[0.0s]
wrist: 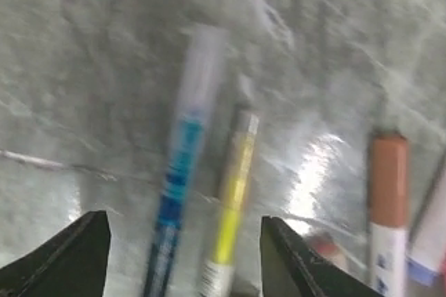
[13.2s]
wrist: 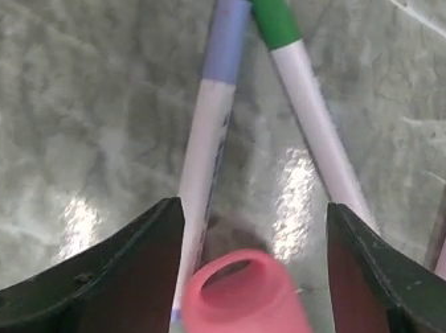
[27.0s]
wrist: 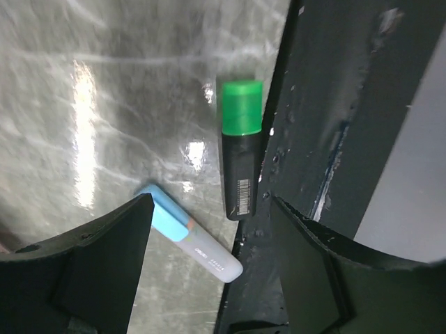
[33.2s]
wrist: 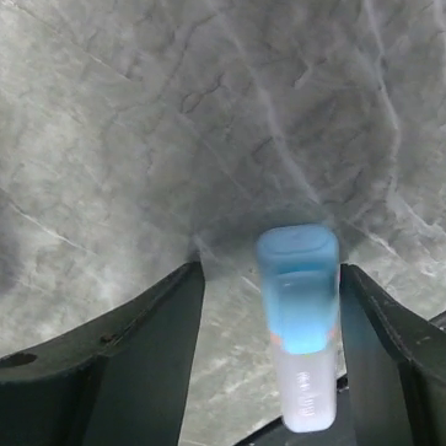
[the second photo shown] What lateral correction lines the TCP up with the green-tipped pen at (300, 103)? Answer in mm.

right 15 mm

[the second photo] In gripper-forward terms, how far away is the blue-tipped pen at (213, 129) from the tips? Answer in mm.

47 mm

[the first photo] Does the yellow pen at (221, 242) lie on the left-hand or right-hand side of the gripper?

right

